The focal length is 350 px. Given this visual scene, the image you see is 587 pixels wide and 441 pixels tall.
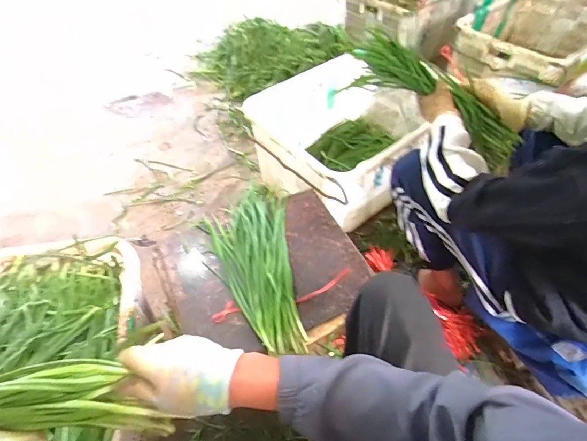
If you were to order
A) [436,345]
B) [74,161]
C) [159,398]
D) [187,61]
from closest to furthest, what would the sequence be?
1. [159,398]
2. [436,345]
3. [74,161]
4. [187,61]

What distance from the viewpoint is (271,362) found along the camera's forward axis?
40.4cm

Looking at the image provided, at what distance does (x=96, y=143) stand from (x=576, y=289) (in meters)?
1.77

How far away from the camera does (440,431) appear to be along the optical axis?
35.4cm

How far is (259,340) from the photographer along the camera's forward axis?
0.70m

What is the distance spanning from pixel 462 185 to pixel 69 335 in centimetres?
80.0

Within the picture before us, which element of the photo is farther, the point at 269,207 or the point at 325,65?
the point at 325,65

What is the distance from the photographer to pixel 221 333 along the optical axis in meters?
0.72

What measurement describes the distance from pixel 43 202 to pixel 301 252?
1123 millimetres

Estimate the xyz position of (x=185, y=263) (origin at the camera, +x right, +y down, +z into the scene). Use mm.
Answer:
(-259, 102, 832)

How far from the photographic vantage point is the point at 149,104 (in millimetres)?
1712

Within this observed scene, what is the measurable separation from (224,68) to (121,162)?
727 mm

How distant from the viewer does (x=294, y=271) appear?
0.84 m

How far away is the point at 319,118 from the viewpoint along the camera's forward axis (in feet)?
4.49

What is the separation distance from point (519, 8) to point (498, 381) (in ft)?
4.49

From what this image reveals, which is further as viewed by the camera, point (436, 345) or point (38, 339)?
point (38, 339)

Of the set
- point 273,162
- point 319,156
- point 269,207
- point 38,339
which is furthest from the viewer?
point 319,156

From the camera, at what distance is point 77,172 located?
57.82 inches

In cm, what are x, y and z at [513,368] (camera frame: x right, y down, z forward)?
(60.2, 40.5, 94.8)

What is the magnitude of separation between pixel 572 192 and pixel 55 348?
3.019ft

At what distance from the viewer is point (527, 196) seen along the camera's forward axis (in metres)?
0.62

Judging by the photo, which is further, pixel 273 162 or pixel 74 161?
pixel 74 161

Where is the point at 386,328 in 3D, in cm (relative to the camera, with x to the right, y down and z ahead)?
(14.8, 17.3, 55.4)
